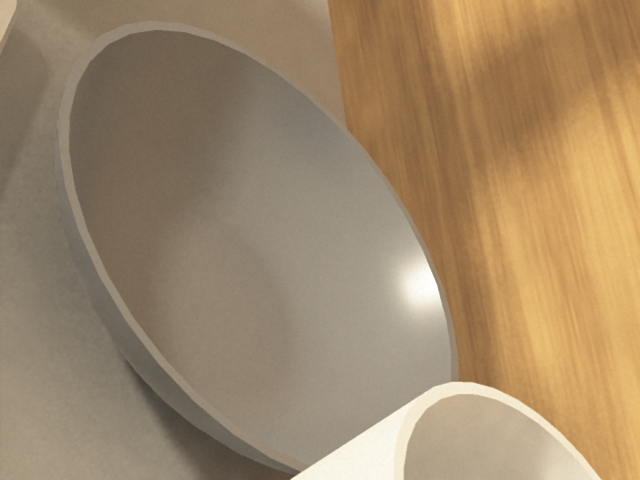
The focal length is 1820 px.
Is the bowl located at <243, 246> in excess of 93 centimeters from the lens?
No
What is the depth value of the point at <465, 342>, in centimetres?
84.4
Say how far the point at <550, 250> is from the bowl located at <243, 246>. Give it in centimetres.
32.6
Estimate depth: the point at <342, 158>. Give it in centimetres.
54.3
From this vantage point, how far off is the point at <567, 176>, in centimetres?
83.5
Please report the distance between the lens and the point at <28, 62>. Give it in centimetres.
50.5
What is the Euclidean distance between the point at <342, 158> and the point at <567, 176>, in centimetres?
31.1
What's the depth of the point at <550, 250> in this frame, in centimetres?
82.5
